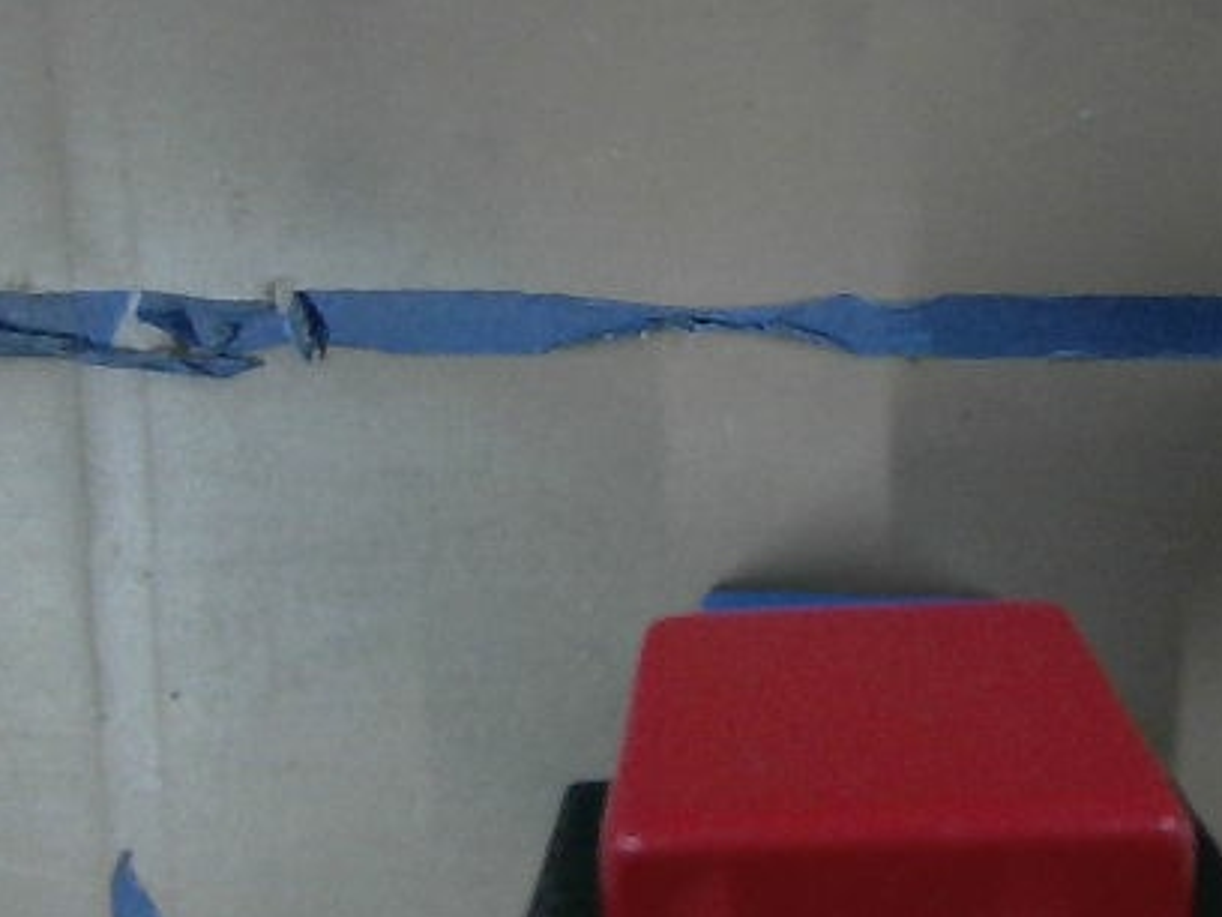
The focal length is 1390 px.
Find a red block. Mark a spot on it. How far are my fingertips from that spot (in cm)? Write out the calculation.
Where the fingertips would meet: pixel (869, 855), depth ≈ 16.0 cm
Red block: pixel (897, 840), depth ≈ 11.6 cm
Ahead = object depth - fingertip depth = 11.6 - 16.0 = -4.4 cm
Right of the fingertips ≈ -0.1 cm
Down from the fingertips ≈ -1.7 cm
Total distance = √(ahead² + right² + down²) = √((-4.4)² + (-0.1)² + (-1.7)²) = 4.7 cm
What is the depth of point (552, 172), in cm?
21.1
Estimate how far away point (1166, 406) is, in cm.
21.8
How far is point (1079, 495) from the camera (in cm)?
22.0
